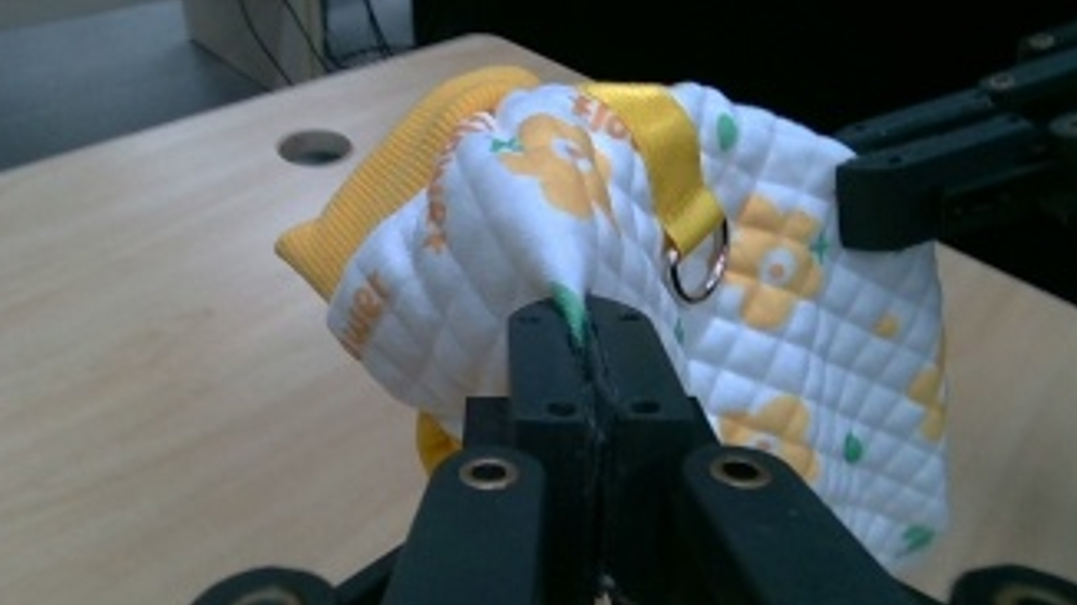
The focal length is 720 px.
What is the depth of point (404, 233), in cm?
13.6
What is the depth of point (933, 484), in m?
0.20
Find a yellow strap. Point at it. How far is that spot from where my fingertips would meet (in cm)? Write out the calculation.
Where the fingertips would meet: pixel (564, 358), depth ≈ 11.2 cm
Yellow strap: pixel (655, 120), depth ≈ 15.5 cm
Ahead = object depth - fingertip depth = 15.5 - 11.2 = 4.3 cm
Right of the fingertips ≈ 2.4 cm
Down from the fingertips ≈ -4.9 cm
Total distance = √(ahead² + right² + down²) = √(4.3² + 2.4² + (-4.9)²) = 6.9 cm
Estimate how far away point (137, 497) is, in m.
0.28
